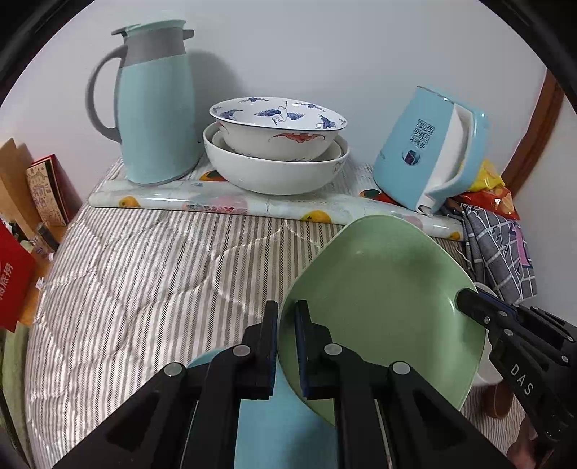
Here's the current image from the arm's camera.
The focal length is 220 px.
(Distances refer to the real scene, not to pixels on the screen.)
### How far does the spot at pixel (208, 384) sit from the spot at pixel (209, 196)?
229 millimeters.

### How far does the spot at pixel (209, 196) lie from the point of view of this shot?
250 millimeters.

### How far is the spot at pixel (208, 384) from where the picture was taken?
60 millimeters.

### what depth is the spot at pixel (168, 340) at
171 millimeters.

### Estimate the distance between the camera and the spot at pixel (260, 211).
258 millimeters.

